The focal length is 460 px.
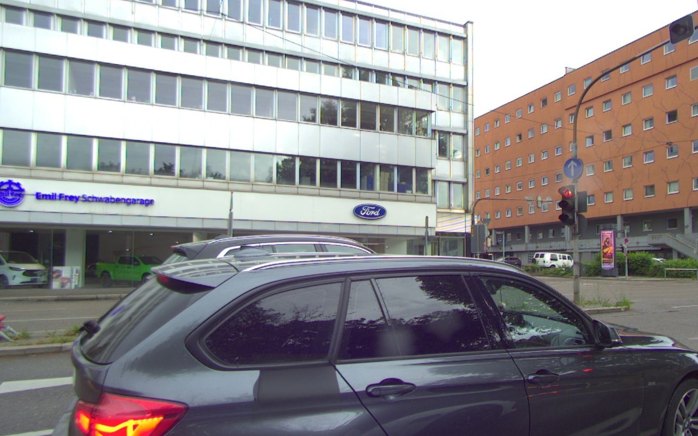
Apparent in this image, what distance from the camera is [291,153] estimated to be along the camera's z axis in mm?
28554

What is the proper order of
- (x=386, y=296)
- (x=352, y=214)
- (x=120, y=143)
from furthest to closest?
1. (x=352, y=214)
2. (x=120, y=143)
3. (x=386, y=296)

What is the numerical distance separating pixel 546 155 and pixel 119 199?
2519 inches

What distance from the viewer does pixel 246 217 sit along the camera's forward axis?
24755 millimetres

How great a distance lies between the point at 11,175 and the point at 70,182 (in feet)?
7.57

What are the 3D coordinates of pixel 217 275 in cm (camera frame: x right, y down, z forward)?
(-57, 24, 202)

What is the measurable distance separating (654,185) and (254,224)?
50.9m

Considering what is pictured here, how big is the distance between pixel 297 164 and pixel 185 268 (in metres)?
24.5

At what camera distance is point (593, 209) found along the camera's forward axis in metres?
62.2

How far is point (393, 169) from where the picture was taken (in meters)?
28.4

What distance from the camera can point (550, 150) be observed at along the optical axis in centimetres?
7004

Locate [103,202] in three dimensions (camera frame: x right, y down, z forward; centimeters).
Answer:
(-1169, -71, 2236)

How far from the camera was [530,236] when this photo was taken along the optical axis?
77.1m

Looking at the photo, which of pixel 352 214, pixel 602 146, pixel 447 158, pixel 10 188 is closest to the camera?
pixel 10 188

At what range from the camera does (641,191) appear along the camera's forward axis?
56.0 meters

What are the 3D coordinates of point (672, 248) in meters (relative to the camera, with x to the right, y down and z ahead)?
(35.66, 3.28, 50.07)

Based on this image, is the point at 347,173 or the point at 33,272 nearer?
the point at 33,272

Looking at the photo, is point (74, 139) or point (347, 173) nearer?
point (74, 139)

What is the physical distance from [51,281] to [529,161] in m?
68.6

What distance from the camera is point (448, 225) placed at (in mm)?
33187

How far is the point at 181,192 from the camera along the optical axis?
23.6 metres

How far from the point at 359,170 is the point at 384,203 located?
345cm

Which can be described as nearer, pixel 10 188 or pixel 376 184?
pixel 10 188
